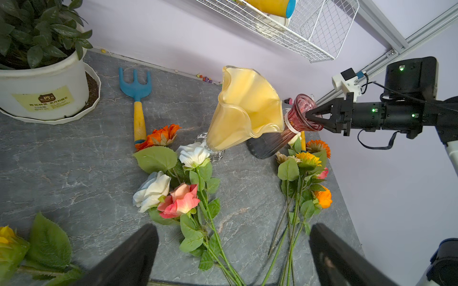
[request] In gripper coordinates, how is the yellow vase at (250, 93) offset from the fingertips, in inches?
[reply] Estimate: 2 inches to the right, 1 inch up and 11 inches forward.
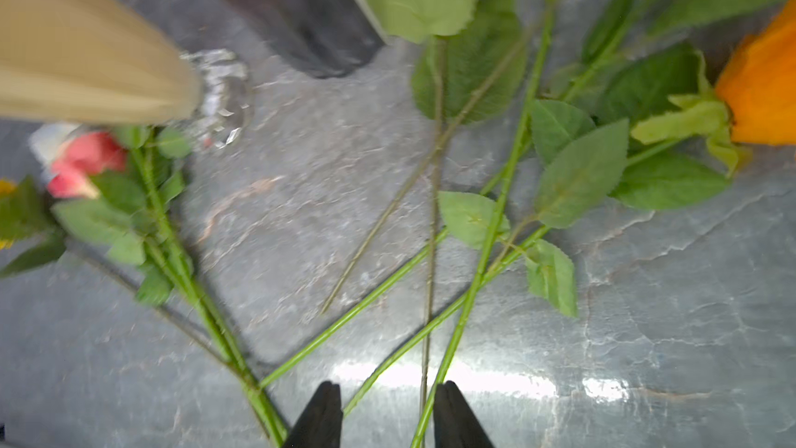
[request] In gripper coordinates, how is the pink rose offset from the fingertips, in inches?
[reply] Estimate: 11 inches to the left, 0 inches up and 9 inches forward.
